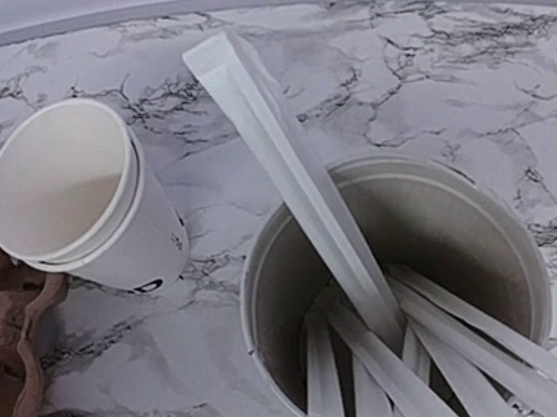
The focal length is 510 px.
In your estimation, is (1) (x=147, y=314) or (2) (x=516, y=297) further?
(1) (x=147, y=314)

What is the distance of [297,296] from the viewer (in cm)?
21.1

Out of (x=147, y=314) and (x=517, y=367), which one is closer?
(x=517, y=367)

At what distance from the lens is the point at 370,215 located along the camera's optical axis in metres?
0.222

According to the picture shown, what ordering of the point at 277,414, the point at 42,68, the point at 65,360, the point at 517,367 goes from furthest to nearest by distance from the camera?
the point at 42,68 → the point at 65,360 → the point at 277,414 → the point at 517,367

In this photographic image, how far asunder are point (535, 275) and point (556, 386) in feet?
0.160

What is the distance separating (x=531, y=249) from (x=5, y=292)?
12.59 inches

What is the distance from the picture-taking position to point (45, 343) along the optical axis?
0.338m

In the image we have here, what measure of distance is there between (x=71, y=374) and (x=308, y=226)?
24.0cm

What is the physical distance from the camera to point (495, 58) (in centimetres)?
36.7

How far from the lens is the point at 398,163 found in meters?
0.191

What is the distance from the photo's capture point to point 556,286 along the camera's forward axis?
294mm

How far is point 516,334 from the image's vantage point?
0.158 meters

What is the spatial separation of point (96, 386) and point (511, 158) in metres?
0.330

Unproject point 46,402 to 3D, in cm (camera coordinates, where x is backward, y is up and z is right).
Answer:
(-32.1, -13.7, -16.8)

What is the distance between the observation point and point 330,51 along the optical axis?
39.2 centimetres

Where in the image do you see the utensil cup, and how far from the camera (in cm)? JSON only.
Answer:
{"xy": [472, 228], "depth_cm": 19.9}

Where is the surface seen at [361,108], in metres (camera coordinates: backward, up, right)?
(-0.367, 0.074, 0.060)

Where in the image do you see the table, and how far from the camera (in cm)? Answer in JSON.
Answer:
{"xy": [472, 67], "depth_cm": 36.6}
